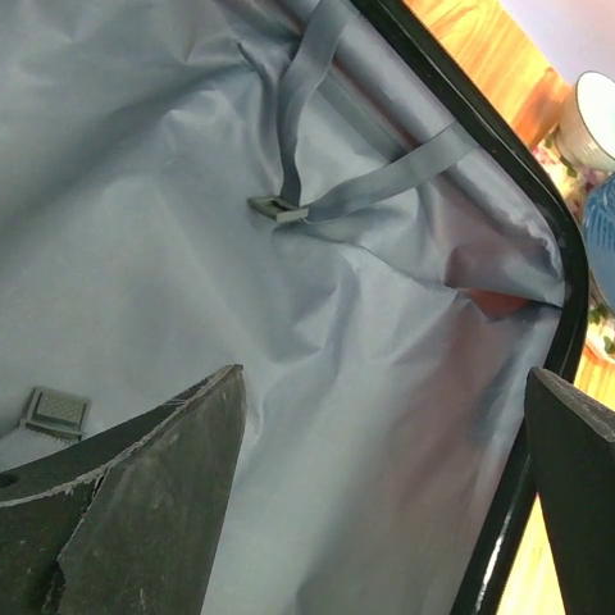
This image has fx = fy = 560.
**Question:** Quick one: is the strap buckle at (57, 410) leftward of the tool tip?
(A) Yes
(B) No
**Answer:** (A)

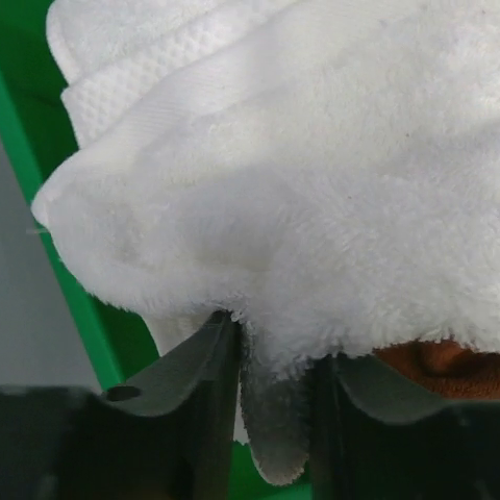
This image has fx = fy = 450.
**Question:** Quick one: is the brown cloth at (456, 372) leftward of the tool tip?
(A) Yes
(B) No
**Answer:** (B)

